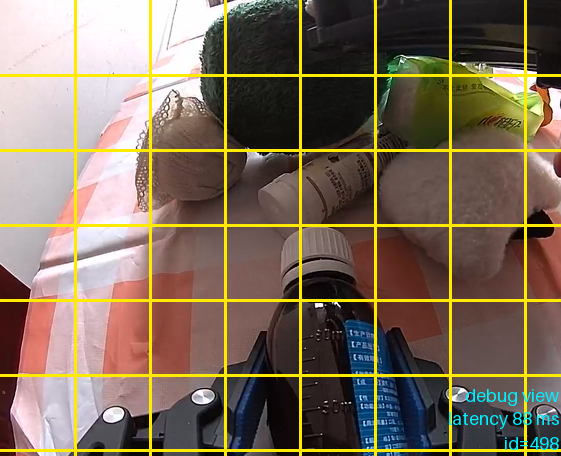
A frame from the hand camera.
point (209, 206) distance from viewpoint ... 0.188 metres.
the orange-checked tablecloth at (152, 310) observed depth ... 0.150 metres.
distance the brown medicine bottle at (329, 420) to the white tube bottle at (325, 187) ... 0.100 metres.
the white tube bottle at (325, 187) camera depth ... 0.143 metres.
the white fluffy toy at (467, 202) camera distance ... 0.108 metres.
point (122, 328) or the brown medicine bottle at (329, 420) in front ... The brown medicine bottle at (329, 420).
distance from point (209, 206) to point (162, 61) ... 0.395 metres.
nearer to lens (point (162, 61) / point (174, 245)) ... Point (174, 245).
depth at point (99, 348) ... 0.140 metres.
